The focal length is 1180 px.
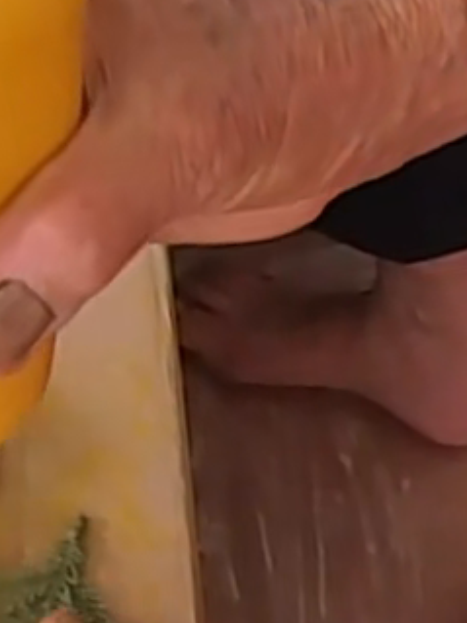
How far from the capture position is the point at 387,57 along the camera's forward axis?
245 millimetres

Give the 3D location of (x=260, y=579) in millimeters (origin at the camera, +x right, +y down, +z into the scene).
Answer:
(16, 156, 683)

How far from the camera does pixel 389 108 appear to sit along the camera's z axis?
0.247m

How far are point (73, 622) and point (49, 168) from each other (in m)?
0.180

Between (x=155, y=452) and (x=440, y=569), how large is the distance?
35.8 centimetres

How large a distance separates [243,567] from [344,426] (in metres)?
0.108

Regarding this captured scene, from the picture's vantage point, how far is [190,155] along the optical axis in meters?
0.213

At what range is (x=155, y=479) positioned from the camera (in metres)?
0.383

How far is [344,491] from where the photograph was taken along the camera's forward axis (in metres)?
0.710

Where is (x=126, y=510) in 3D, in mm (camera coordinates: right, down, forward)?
(-35, 64, 378)

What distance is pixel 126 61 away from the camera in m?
0.223

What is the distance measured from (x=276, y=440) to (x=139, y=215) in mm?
524

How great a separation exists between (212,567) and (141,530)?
314 millimetres

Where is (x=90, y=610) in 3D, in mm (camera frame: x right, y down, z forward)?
(-44, 92, 356)

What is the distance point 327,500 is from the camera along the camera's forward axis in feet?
2.318

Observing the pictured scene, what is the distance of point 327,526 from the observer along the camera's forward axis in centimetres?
70.1

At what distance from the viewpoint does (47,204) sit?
0.199 meters
